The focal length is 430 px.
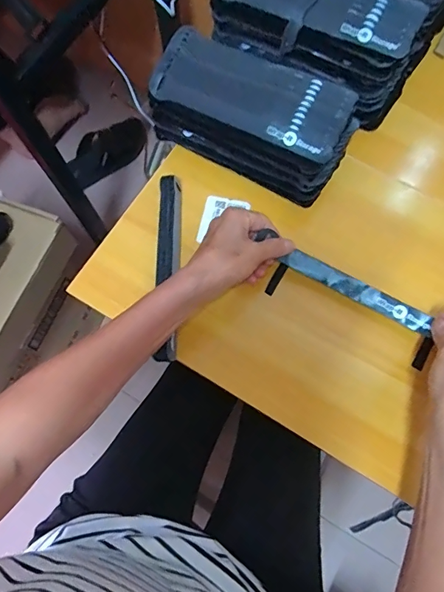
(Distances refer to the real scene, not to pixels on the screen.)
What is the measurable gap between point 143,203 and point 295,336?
22.5 cm

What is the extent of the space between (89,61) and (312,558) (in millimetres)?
1137

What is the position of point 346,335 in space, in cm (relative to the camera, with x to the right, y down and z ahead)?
(12.5, 3.9, 42.9)

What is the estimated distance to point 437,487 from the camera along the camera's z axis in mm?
315

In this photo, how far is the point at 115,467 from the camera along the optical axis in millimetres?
508

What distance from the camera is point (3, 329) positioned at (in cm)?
60.0

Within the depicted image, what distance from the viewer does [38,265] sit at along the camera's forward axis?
0.623m

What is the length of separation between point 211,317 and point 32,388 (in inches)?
7.35

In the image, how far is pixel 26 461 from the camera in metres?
0.303

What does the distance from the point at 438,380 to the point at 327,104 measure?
0.899 ft

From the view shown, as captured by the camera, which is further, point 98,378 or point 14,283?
point 14,283

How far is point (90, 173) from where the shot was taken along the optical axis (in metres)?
1.076

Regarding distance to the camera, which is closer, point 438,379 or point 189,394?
point 438,379

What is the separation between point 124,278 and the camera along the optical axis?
0.493 meters

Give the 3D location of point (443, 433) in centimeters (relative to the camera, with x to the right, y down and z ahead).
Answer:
(16.4, 10.2, 31.8)

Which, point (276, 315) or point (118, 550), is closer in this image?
point (118, 550)

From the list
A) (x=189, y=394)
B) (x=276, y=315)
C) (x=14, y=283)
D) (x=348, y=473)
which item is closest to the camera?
(x=276, y=315)

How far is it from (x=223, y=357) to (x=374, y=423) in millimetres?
155

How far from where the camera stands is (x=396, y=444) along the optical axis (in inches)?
15.24

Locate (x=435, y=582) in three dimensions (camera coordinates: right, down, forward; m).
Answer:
(0.147, 0.197, 0.295)

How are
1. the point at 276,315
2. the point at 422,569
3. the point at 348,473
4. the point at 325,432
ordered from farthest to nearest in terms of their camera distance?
the point at 348,473 > the point at 276,315 > the point at 325,432 > the point at 422,569

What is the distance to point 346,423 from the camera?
39.8cm

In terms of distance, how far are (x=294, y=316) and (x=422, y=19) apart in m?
0.312
